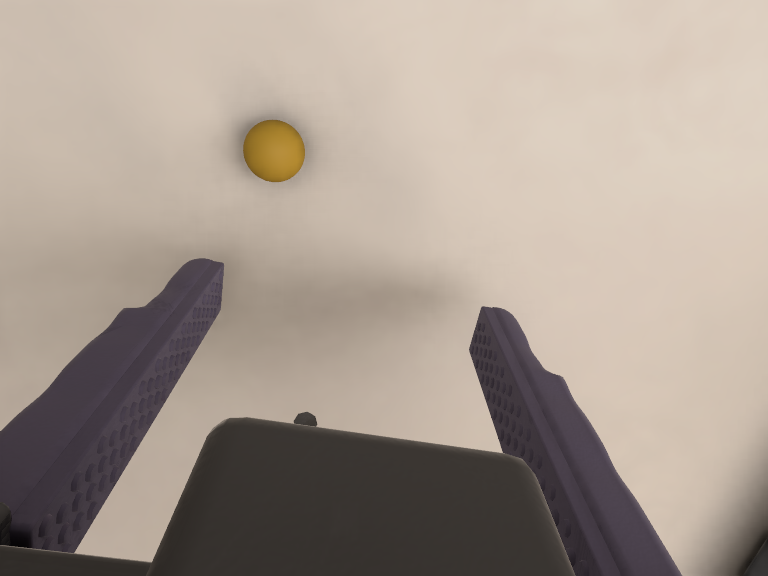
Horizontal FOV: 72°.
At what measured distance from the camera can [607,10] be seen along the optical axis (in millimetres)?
168

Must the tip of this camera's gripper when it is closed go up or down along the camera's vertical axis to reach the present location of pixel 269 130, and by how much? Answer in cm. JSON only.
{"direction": "up", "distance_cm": 5.5}

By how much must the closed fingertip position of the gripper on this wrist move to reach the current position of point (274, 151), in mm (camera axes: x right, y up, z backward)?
(-24, 49, 4)

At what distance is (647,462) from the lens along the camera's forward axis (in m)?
0.243

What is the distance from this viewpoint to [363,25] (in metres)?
0.168

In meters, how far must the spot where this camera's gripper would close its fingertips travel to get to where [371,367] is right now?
0.058

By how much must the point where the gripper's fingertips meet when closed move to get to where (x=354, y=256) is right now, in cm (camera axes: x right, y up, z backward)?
(-0.1, 1.8, -3.1)

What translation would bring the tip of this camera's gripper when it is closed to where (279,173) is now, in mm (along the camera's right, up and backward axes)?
(-23, 43, 0)

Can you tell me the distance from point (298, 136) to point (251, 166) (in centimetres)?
1.8

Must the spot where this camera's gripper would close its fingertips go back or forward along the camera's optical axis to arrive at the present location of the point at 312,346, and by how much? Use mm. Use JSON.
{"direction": "forward", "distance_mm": 46}

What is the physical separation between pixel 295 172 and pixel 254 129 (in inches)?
0.72

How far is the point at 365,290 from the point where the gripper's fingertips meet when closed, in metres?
0.037

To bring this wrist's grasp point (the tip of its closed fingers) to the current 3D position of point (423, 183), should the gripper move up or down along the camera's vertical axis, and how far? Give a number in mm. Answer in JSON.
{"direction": "up", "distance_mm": 44}

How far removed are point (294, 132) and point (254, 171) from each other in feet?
0.059

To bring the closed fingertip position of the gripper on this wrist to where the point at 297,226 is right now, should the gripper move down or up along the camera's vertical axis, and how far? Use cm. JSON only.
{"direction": "up", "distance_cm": 2.9}

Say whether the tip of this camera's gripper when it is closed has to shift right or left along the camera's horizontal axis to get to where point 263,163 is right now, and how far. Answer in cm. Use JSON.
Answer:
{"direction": "left", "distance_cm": 2.8}

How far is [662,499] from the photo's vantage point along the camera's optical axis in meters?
0.252

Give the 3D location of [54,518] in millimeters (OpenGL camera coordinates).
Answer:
(-47, -33, -76)

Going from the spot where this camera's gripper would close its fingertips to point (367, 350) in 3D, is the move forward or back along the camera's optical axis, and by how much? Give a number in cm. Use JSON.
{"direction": "forward", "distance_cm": 4.8}

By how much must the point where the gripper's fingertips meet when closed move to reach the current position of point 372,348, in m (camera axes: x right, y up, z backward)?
(0.006, -0.018, -0.047)
